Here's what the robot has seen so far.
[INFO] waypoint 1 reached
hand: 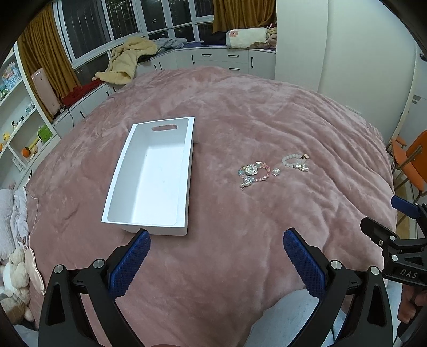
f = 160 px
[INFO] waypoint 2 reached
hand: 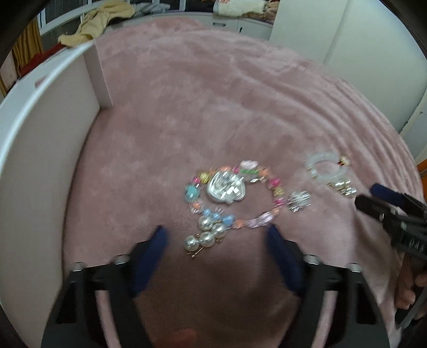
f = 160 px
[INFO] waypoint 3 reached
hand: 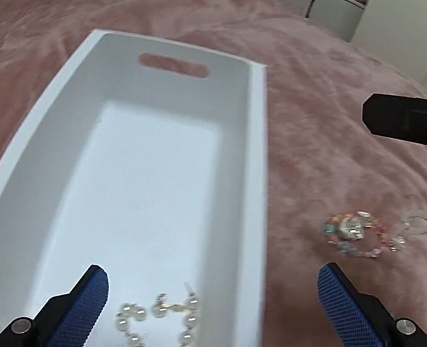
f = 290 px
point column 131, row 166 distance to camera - 29 cm.
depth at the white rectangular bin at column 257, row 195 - 19 cm.
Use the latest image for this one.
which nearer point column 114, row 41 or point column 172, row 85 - Point column 114, row 41.
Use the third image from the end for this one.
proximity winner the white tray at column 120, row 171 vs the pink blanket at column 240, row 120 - The white tray.
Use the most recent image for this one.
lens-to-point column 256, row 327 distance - 14 cm.
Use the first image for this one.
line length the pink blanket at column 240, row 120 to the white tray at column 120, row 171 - 41 cm.
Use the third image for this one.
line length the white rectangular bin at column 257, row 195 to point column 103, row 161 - 18 cm.
